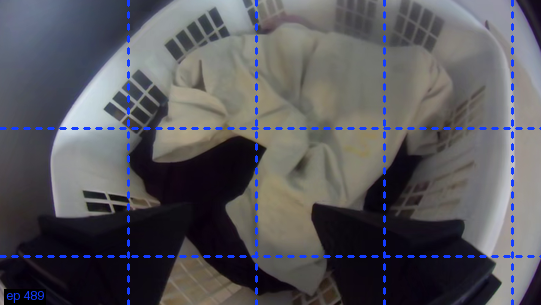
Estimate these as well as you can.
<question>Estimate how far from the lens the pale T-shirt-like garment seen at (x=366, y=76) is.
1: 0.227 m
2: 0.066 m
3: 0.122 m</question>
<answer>1</answer>
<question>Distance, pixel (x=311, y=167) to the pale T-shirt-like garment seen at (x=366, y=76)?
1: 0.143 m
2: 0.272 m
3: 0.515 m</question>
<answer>1</answer>
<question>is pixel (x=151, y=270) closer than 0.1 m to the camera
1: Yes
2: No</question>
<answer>1</answer>
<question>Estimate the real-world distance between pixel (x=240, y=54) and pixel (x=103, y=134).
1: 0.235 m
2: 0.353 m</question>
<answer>1</answer>
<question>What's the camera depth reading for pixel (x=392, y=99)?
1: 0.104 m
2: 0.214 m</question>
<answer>2</answer>
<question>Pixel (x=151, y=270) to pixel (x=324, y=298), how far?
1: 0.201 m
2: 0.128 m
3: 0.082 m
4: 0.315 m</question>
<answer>1</answer>
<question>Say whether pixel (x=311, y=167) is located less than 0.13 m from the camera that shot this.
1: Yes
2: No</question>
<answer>2</answer>
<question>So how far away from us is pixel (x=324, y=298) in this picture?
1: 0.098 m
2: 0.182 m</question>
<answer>2</answer>
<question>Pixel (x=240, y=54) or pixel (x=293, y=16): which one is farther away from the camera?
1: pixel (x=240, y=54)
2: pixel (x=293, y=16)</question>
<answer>2</answer>
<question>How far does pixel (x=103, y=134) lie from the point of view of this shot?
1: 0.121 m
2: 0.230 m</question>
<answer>2</answer>
